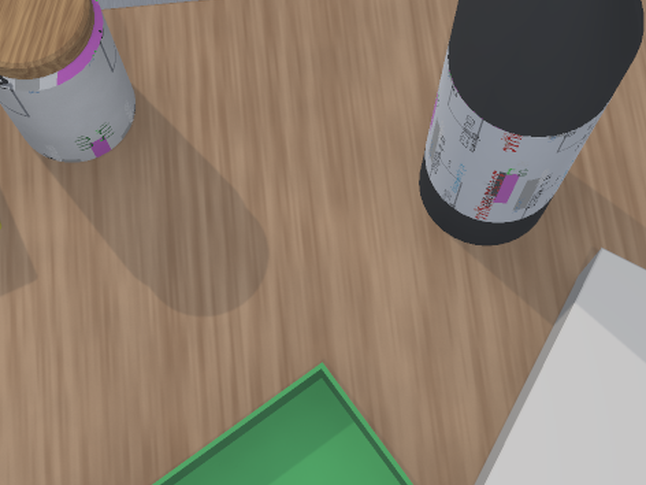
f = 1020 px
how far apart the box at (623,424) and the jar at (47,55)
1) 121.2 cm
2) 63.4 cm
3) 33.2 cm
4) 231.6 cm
3) 33.2 cm
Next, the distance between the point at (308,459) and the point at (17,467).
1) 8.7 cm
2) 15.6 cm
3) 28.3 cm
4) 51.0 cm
2) 15.6 cm
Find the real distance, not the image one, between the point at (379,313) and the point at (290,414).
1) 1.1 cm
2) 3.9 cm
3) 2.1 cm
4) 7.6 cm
4) 7.6 cm
